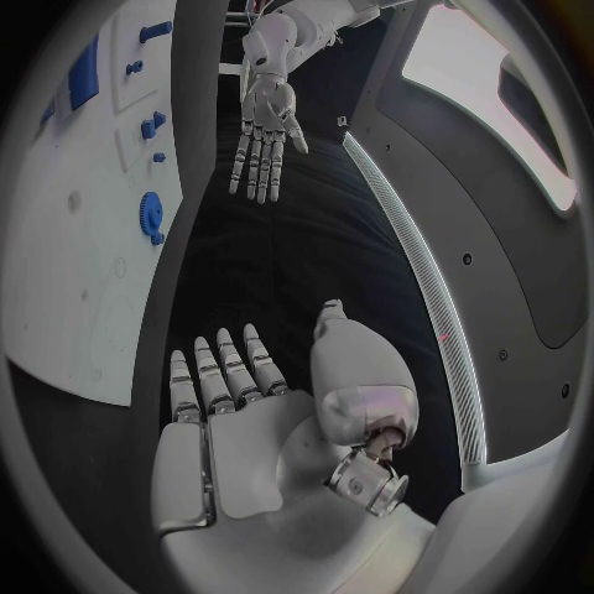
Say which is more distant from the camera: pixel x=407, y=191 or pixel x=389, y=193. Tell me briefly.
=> Pixel x=389, y=193 is the more distant one.
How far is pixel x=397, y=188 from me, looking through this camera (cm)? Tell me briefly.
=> 133 cm.
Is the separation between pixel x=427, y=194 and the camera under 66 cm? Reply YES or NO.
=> NO
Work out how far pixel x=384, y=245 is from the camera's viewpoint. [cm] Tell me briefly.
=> 121 cm.
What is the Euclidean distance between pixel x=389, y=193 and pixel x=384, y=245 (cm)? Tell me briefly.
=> It's about 62 cm.
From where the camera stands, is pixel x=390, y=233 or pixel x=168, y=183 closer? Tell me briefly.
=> Pixel x=168, y=183 is closer.
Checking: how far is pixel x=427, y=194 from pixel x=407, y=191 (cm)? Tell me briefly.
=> It's about 23 cm.
